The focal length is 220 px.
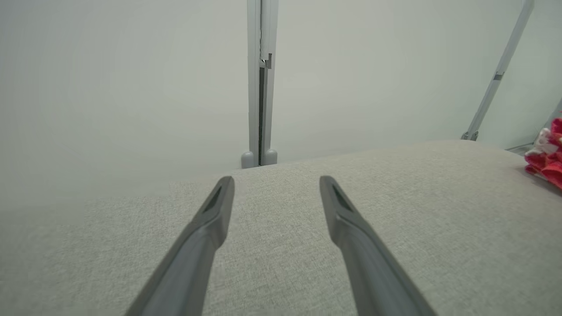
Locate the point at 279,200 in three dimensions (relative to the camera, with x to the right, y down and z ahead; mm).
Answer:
(-2, 39, 251)

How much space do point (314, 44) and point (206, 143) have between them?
1.285ft

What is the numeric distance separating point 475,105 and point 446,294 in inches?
45.47

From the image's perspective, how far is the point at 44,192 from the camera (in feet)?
1.594

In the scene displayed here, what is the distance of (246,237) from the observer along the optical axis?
199 mm

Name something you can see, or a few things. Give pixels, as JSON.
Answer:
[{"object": "garment", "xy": [546, 158]}]

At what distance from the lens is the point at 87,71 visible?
0.416 meters

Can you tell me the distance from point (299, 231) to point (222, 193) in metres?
0.137

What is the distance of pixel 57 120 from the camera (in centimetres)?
43.3

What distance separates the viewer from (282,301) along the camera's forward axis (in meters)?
0.148

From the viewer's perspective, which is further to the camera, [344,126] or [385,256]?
[344,126]

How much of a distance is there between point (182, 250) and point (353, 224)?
56 mm

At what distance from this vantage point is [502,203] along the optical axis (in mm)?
261

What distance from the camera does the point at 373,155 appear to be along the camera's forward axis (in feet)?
1.274

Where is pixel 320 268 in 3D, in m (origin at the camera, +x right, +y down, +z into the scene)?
(0.031, 0.082, 0.172)

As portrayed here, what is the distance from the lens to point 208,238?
71 millimetres

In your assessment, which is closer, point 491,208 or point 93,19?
point 491,208

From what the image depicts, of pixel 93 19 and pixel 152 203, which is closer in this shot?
pixel 152 203
